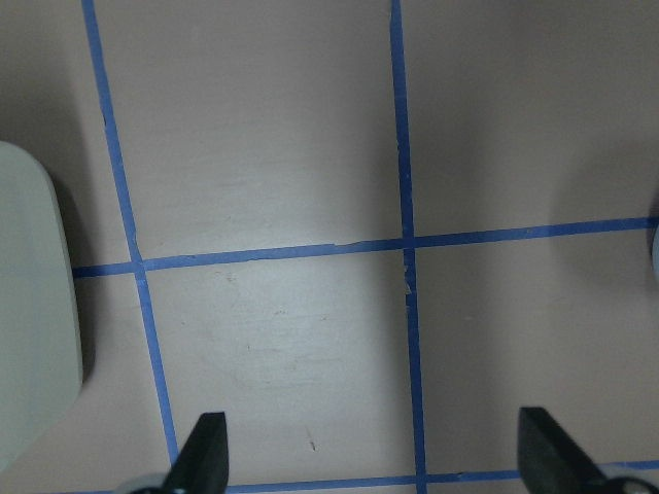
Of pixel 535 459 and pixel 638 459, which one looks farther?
pixel 638 459

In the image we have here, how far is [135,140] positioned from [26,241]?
119mm

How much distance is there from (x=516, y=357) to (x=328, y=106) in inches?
10.99

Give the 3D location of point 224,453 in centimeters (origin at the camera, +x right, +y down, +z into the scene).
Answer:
(-3.3, 6.2, 14.3)

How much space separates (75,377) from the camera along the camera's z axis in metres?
0.423

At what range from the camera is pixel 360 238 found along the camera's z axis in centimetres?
41.4

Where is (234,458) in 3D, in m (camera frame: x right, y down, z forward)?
(-0.099, 0.210, 0.471)

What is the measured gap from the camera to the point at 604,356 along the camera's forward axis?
43.1cm

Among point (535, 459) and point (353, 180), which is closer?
point (535, 459)

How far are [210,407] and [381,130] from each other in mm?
303

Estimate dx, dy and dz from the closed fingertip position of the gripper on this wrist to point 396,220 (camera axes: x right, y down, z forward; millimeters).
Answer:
(42, -80, 249)

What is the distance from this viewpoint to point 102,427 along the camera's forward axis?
469mm

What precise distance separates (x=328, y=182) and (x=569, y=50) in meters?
0.216

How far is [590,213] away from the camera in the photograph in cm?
40.2

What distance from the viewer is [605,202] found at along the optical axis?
39.9 cm

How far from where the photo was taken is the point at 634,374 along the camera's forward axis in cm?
43.4

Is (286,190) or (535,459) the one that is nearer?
(535,459)

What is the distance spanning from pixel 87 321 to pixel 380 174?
0.302 meters

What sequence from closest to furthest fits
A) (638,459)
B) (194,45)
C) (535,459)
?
(535,459) < (194,45) < (638,459)

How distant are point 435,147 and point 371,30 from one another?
10.6 cm

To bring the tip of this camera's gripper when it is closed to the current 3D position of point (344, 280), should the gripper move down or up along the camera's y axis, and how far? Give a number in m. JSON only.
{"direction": "up", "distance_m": 0.028}

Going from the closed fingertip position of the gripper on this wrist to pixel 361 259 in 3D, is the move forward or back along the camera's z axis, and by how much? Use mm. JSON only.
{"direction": "forward", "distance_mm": 258}

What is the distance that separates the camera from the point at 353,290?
425 millimetres

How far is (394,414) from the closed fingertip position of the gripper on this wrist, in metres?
0.313

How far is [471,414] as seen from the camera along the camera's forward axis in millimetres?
450

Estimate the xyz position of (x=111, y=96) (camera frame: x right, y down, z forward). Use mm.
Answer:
(-185, -125, 395)

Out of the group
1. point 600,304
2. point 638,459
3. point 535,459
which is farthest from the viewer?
point 638,459
